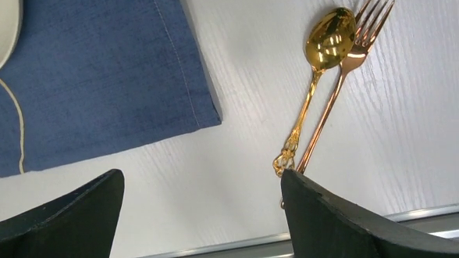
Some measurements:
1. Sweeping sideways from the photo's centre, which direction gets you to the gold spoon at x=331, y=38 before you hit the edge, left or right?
right
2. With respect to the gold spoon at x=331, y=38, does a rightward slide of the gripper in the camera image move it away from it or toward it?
toward it
